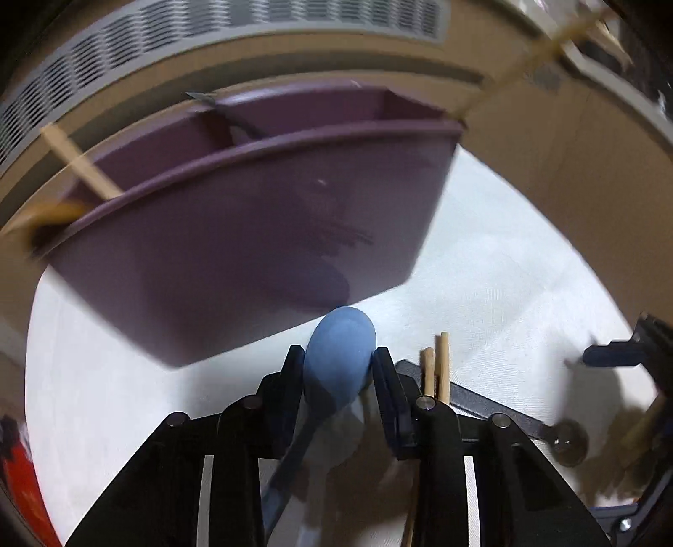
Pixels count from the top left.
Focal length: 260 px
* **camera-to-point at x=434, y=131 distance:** 79 millimetres.
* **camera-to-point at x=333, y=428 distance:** 114 millimetres.
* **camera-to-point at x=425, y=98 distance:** 280 millimetres.
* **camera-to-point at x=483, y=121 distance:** 348 millimetres.
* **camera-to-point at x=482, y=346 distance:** 139 millimetres.
